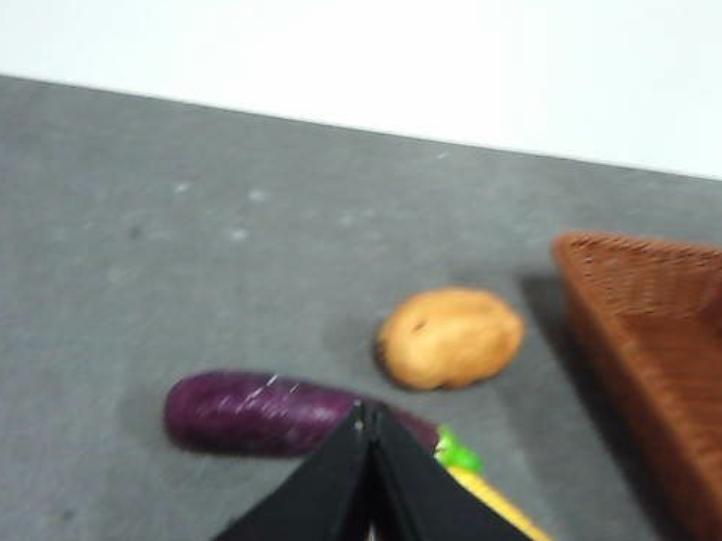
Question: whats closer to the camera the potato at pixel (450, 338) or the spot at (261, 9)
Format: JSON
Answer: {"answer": "potato at pixel (450, 338)"}

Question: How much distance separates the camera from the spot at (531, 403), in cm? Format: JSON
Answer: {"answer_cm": 44.5}

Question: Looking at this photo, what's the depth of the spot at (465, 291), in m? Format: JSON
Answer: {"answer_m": 0.440}

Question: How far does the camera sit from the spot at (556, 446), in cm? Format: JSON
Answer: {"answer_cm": 41.4}

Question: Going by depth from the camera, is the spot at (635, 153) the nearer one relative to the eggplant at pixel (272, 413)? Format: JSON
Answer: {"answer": false}

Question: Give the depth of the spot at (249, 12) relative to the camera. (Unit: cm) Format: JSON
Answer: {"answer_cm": 70.7}

